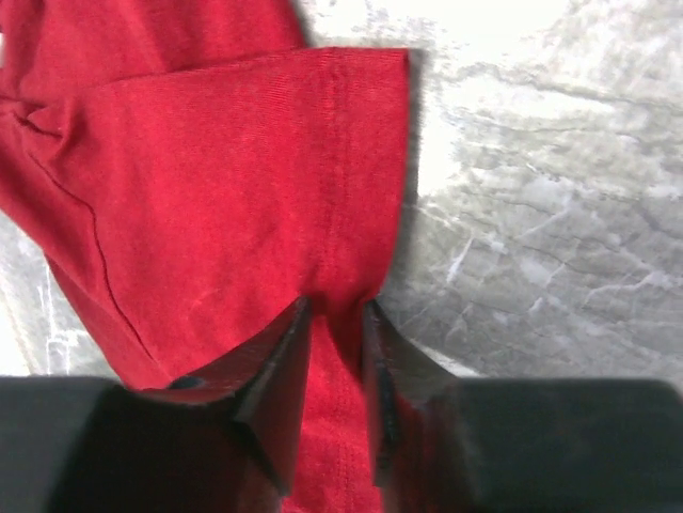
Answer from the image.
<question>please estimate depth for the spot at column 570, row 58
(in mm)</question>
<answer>About 89 mm.</answer>
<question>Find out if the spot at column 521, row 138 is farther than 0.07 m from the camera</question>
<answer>yes</answer>
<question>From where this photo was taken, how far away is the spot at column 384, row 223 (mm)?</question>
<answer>Around 125 mm.</answer>
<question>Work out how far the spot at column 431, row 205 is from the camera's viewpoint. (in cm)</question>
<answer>I'd estimate 12.0 cm.</answer>
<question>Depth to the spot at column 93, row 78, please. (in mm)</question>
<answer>168 mm or so.</answer>
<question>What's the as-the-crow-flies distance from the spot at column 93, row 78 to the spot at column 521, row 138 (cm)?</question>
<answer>Best guess: 16.6 cm.</answer>
